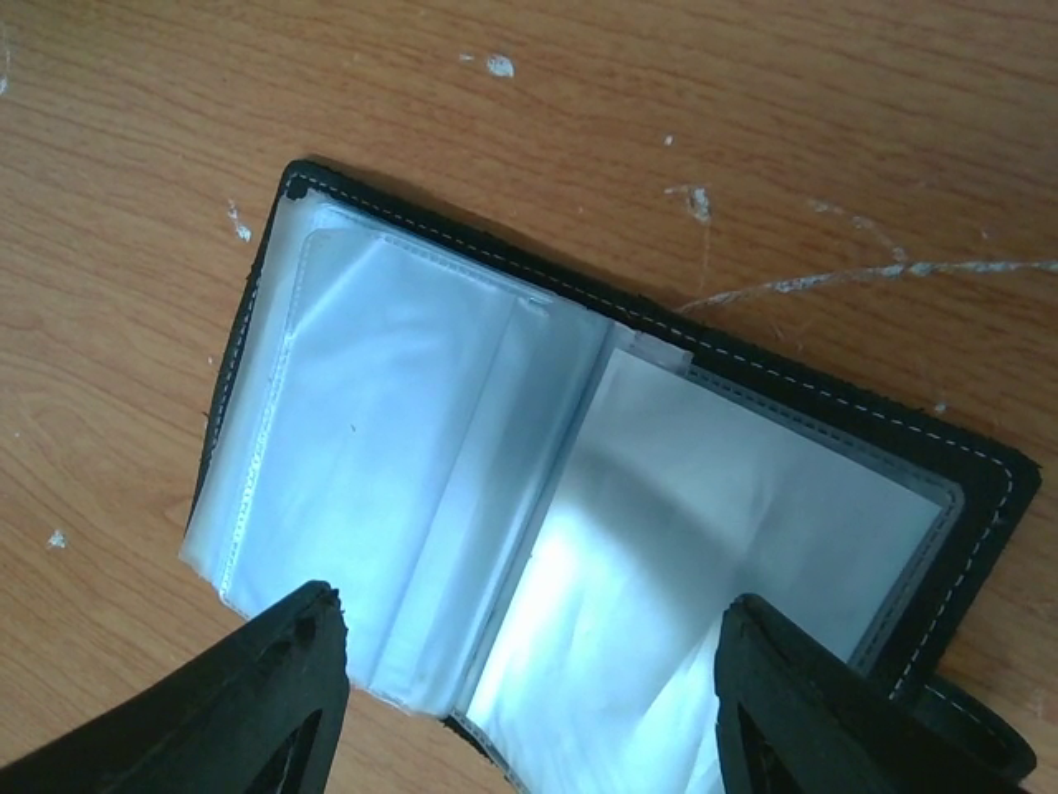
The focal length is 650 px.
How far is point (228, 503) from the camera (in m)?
0.146
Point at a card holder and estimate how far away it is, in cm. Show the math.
Position in the image: (538, 472)
Edges: (215, 392), (923, 682)
Size in pixels = sqrt((923 - 215)^2 + (682 - 392)^2) = 765 px
True size: about 15.9 cm
Distance from the camera = focal length * true size / size in pixels = 650 * 15.9 / 765 = 13.5 cm
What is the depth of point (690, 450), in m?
0.113
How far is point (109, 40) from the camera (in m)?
0.162
